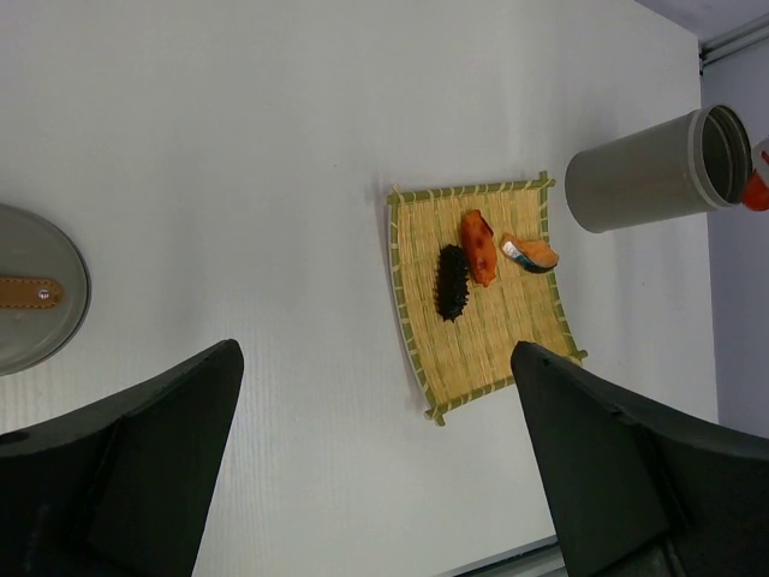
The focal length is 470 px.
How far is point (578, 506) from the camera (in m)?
0.102
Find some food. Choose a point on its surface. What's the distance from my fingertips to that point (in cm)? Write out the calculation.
Where the fingertips would meet: at (380, 353), depth ≈ 14.9 cm
Food: at (476, 231), depth ≈ 46.2 cm
Forward = object depth - fingertip depth = 46.2 - 14.9 = 31.3 cm
Right of the fingertips ≈ 9.1 cm
Down from the fingertips ≈ -8.0 cm
Straight-line distance = √(forward² + right² + down²) = √(31.3² + 9.1² + (-8.0)²) = 33.6 cm
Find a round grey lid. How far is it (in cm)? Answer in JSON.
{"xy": [36, 251], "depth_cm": 29.2}
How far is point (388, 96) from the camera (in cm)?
44.7
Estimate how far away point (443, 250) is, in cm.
45.6
